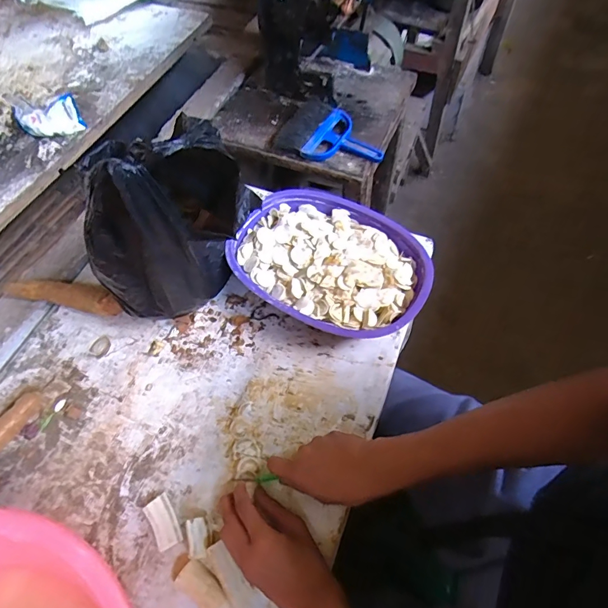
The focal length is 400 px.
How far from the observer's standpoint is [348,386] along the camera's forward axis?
1.822ft

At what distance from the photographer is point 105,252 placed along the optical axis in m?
0.462

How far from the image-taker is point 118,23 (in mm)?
1059

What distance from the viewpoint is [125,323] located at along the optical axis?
634 mm

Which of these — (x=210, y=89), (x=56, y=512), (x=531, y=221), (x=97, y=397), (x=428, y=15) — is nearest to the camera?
(x=56, y=512)

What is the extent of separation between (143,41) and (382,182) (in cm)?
71.3

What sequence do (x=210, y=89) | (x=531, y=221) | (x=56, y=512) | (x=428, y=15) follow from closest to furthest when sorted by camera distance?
(x=56, y=512), (x=210, y=89), (x=428, y=15), (x=531, y=221)

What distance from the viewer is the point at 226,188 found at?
53.5 centimetres

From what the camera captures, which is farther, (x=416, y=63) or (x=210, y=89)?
(x=416, y=63)

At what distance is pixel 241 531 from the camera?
420 millimetres

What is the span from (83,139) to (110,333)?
0.470 meters

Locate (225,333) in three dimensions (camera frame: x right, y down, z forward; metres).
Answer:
(-0.120, 0.046, 0.613)

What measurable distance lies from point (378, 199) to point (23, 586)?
44.96 inches

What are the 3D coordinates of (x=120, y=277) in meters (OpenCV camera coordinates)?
(-0.230, -0.033, 0.499)

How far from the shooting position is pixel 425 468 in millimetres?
382

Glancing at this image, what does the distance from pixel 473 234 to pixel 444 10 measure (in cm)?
78.4

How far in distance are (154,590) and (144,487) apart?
0.112 meters

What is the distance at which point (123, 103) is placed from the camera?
2.903 ft

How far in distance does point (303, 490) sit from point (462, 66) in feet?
4.134

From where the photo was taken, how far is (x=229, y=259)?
597 mm

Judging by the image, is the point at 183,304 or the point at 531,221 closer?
the point at 183,304

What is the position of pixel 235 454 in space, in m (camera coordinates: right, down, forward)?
(-0.087, 0.193, 0.511)

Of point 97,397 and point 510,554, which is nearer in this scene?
point 510,554
